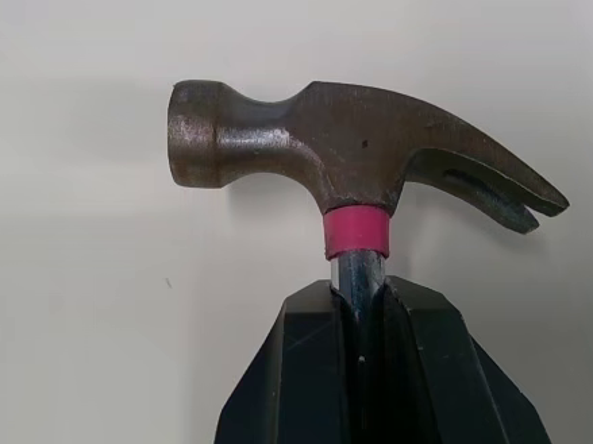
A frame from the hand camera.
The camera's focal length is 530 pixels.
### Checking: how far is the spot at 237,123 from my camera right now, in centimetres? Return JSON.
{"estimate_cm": 10.3}

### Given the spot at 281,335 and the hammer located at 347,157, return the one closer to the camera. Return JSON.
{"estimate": "spot at 281,335"}

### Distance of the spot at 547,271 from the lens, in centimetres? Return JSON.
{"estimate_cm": 11.8}

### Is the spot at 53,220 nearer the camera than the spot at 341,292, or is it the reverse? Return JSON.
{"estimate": "spot at 341,292"}

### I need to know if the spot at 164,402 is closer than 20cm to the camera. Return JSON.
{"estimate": true}

